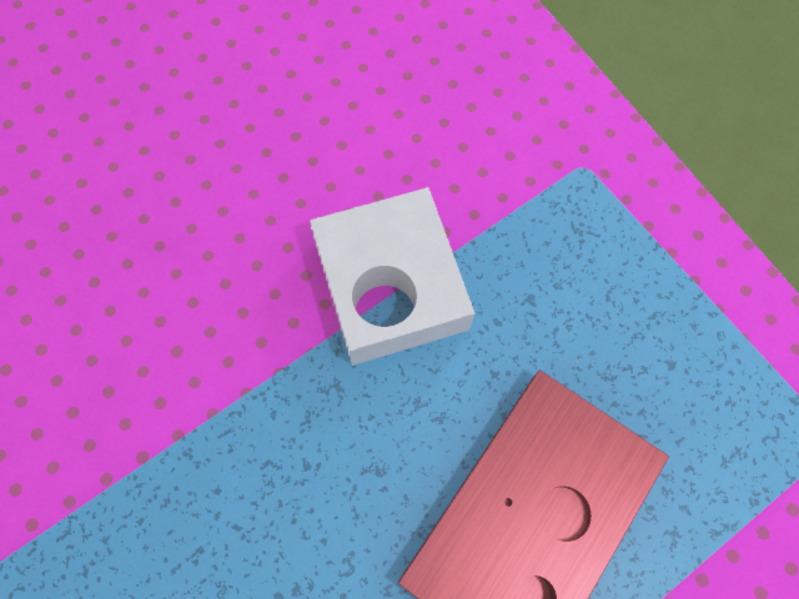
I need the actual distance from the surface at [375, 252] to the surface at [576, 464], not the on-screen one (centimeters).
about 16.2 cm

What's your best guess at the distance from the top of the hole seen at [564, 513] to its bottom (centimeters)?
about 0.8 cm

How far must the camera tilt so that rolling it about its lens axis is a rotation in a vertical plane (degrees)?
about 71 deg

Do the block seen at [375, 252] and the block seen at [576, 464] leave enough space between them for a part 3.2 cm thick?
yes

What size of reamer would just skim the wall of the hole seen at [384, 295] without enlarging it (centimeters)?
about 3.7 cm

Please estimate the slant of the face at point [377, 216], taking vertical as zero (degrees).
about 90 deg

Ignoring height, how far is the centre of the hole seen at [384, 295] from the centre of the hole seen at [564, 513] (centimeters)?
about 15.2 cm

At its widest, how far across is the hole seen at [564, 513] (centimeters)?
about 2.8 cm

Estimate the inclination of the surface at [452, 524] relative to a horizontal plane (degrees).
about 0 deg

